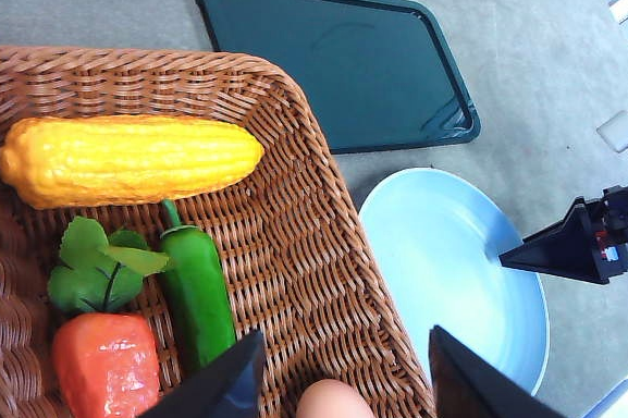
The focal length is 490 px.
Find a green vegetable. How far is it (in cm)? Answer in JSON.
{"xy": [193, 282], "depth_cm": 25.4}
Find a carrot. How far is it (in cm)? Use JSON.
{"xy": [103, 353], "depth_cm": 21.3}
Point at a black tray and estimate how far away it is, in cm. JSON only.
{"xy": [369, 58], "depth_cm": 46.7}
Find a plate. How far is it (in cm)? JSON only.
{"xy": [438, 233], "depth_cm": 43.4}
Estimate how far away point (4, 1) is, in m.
0.301
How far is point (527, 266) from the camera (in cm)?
43.6
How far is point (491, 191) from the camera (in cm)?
50.4
